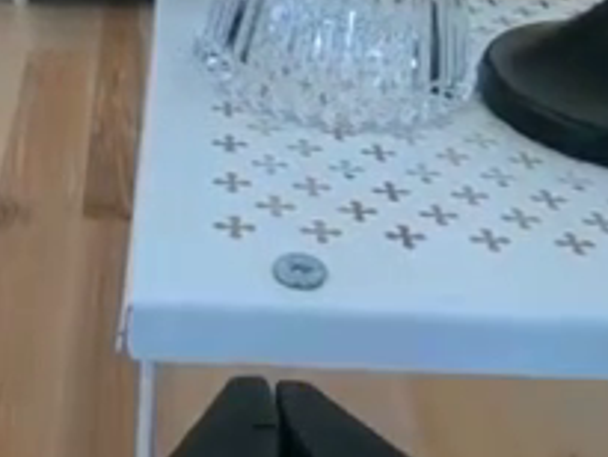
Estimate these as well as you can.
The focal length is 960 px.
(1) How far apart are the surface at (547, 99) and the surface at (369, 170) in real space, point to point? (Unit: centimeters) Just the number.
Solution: 4.6
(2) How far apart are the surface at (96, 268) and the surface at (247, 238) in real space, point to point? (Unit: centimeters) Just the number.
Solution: 25.8
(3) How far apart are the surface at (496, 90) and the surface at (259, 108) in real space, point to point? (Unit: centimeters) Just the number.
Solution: 5.5
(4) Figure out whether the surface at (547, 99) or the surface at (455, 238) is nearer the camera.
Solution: surface at (455, 238)
